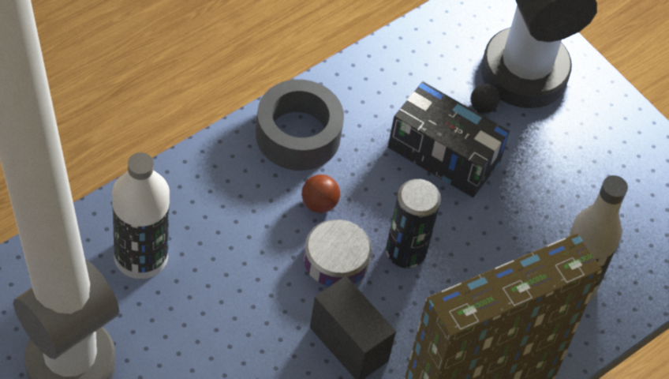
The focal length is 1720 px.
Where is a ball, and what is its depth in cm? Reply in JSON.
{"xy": [320, 193], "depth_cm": 218.9}
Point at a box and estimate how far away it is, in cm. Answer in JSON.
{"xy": [447, 139], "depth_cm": 222.1}
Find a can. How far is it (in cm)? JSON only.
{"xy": [412, 223], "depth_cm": 210.1}
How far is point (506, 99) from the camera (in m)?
2.343
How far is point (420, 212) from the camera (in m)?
2.083
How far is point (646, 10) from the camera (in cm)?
329.1
